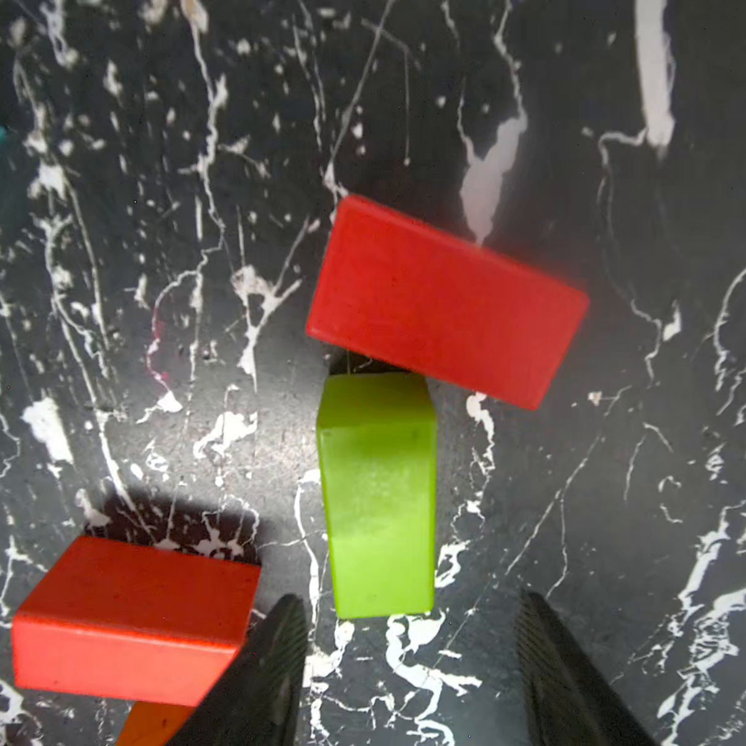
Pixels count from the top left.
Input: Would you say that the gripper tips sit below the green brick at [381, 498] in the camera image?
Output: Yes
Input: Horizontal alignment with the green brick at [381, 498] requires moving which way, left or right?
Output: Left
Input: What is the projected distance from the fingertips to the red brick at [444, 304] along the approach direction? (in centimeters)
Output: ~2.5 centimeters
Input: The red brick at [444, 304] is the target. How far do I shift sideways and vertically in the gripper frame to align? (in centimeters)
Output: 0.5 centimeters right and 6.0 centimeters up
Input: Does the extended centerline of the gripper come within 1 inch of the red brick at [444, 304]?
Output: No
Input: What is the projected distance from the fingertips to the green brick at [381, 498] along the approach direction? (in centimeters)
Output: ~2.0 centimeters
